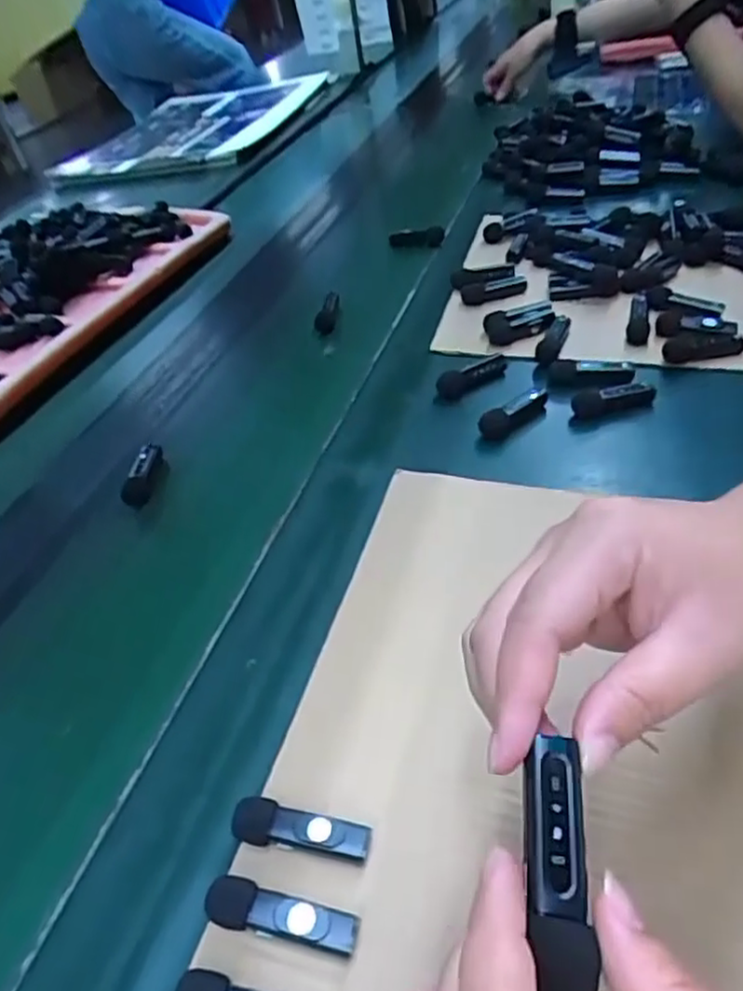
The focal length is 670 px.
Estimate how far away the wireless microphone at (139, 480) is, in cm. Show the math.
Edges: (155, 444), (130, 507)
Actual size across the view ≈ 5.4 cm
Size in the image = √((155 - 130)² + (507 - 444)²) = 68 px
Distance = focal length · actual size / size in the image = 670 · 5.4 / 68 = 53.2 cm
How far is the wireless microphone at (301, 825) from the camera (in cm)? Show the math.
Edges: (232, 814), (369, 849)
Actual size across the view ≈ 6.5 cm
Size in the image = √((369 - 232)² + (849 - 814)²) = 141 px
Distance = focal length · actual size / size in the image = 670 · 6.5 / 141 = 30.9 cm
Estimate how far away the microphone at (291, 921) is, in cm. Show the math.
Edges: (205, 896), (357, 934)
Actual size across the view ≈ 6.6 cm
Size in the image = √((357 - 205)² + (934 - 896)²) = 157 px
Distance = focal length · actual size / size in the image = 670 · 6.6 / 157 = 28.2 cm
